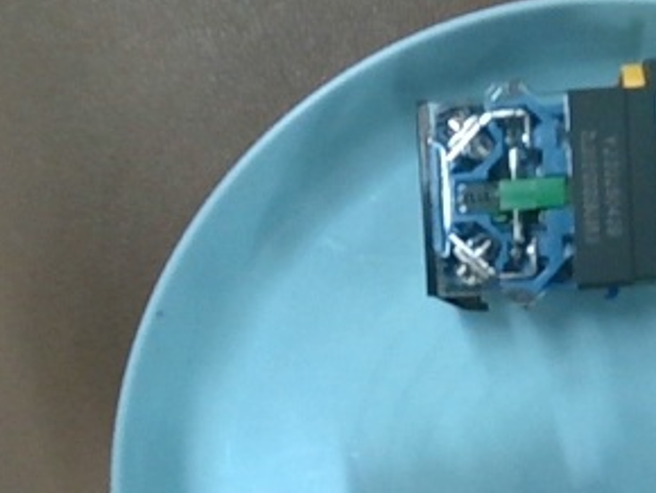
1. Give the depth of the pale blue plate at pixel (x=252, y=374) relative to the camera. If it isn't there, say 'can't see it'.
The camera is 17.8 cm from the pale blue plate at pixel (x=252, y=374).
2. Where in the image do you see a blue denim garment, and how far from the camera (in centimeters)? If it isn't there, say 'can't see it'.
can't see it
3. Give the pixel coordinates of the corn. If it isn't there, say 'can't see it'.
can't see it
